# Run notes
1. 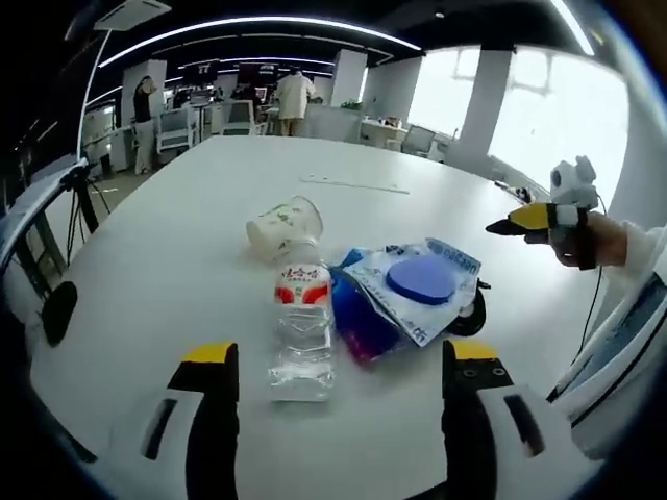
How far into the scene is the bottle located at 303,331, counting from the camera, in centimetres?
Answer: roughly 15.3 centimeters
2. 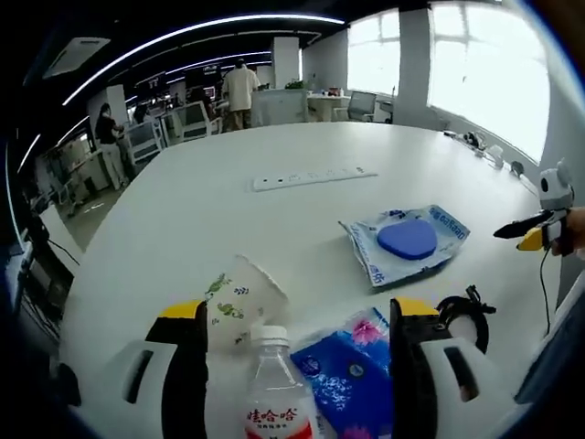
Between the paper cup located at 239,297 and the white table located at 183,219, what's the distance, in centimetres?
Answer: roughly 25.0 centimeters
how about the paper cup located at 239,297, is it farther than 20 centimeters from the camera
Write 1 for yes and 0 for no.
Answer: 0
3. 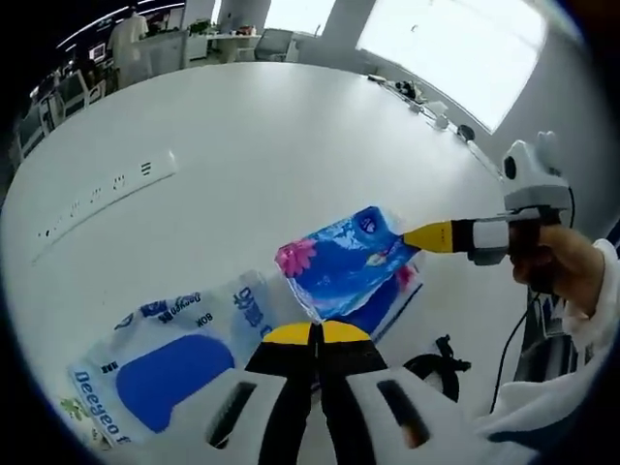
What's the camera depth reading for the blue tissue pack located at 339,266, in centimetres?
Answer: roughly 15.3 centimeters
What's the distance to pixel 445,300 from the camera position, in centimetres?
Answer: roughly 20.1 centimeters
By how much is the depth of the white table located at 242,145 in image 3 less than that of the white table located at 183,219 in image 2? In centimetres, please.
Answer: 6.9 centimeters
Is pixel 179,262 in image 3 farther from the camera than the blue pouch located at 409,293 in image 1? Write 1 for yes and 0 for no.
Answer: 0
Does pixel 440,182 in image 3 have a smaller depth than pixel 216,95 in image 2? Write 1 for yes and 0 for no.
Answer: 1
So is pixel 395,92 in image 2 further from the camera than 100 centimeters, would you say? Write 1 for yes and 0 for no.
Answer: 1
